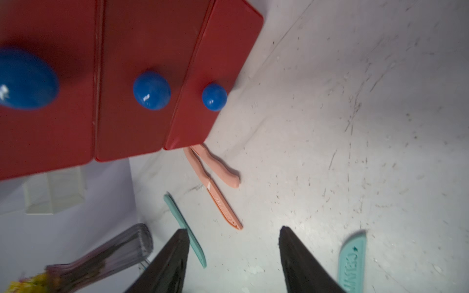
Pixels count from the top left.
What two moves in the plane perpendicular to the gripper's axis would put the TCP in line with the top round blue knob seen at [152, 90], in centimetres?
7.1 centimetres to the left, 6.2 centimetres up.

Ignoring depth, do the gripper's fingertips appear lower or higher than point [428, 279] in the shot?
Higher.

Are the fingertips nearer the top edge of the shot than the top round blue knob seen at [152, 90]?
No.

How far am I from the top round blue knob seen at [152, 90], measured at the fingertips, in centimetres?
12.7 centimetres.

